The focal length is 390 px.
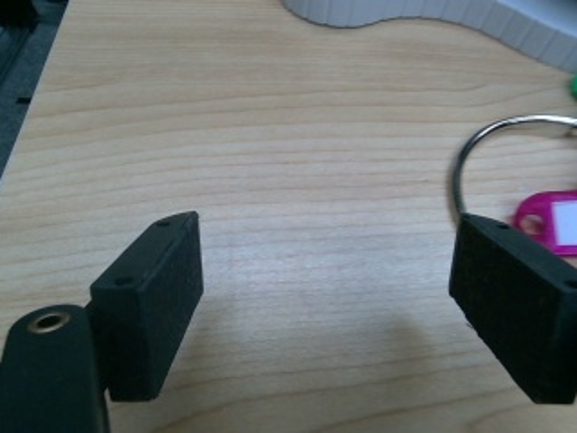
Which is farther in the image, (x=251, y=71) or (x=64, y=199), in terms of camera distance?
(x=251, y=71)

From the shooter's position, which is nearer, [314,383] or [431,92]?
[314,383]

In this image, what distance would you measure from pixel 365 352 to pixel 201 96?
11.3cm

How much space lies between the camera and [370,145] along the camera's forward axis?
0.150 meters

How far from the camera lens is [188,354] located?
0.350 feet

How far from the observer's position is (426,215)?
135mm

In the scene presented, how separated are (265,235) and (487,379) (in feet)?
0.251

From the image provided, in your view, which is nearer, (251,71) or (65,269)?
(65,269)

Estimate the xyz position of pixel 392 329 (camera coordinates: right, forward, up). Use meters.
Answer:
(0.030, 0.114, -0.033)

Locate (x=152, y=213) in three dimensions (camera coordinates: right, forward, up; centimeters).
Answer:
(-4.4, 12.8, 0.1)

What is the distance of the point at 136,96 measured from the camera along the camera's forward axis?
0.505 ft

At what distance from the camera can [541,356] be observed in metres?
0.066

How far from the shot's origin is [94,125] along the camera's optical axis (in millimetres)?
145

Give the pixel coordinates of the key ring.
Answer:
(529, 147)

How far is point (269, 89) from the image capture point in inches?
6.37

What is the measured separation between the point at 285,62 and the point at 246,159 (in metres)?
0.057

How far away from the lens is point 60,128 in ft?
0.468

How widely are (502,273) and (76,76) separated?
16.5cm
